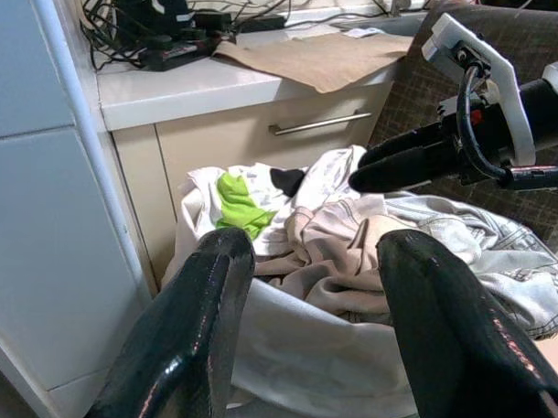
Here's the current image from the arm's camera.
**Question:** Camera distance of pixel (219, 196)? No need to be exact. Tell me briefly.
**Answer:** Looks like 47 cm.

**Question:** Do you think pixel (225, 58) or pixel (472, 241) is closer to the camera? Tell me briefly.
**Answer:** pixel (472, 241)

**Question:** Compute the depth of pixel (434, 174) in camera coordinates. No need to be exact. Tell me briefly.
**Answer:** About 24 cm from the camera.

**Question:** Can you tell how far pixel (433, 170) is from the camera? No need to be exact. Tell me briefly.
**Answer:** Looks like 24 cm.

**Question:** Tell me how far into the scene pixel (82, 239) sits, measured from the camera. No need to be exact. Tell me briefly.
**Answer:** Somewhere near 32 cm.

